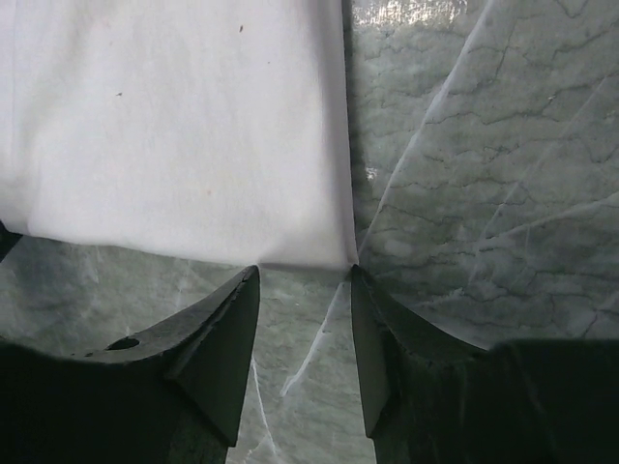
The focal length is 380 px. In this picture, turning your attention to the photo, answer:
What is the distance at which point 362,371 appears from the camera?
4.36 inches

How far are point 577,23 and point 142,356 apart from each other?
0.122 meters

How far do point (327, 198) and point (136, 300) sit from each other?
0.171m

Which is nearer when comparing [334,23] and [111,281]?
[334,23]

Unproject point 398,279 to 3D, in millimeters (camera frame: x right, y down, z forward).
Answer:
(31, 19, 144)

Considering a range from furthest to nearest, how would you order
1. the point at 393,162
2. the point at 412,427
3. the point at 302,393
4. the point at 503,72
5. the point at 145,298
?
the point at 145,298, the point at 302,393, the point at 393,162, the point at 503,72, the point at 412,427

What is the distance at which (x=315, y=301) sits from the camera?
6.62 inches

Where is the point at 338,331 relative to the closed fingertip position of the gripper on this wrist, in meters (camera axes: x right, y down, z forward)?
(0.015, 0.026, 0.019)

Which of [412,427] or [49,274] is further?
[49,274]

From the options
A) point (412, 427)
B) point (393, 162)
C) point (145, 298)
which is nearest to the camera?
point (412, 427)

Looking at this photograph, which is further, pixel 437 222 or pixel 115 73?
pixel 115 73

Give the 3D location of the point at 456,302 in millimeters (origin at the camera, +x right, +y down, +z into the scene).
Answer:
(50, 26, 136)

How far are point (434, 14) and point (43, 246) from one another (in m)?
0.302

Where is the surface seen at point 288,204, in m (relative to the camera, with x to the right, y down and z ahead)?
(-0.011, -0.009, 0.141)

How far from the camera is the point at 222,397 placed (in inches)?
3.73

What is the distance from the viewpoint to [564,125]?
102 mm

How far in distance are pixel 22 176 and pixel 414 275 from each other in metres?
0.233

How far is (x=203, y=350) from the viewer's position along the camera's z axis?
0.079 m

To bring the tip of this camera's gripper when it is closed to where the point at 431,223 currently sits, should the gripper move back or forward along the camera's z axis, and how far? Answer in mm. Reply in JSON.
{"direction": "back", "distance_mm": 19}

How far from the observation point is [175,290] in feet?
0.712

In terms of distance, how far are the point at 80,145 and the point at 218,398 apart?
15.9 centimetres

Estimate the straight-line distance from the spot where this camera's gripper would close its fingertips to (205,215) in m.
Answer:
0.051

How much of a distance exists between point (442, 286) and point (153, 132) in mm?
132

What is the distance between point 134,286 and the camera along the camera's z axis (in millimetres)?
237

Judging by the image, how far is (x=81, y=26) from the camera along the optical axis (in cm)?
15.6

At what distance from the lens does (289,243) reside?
0.148 metres

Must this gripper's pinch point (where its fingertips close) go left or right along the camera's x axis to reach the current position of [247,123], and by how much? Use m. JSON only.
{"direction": "left", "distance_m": 0.020}
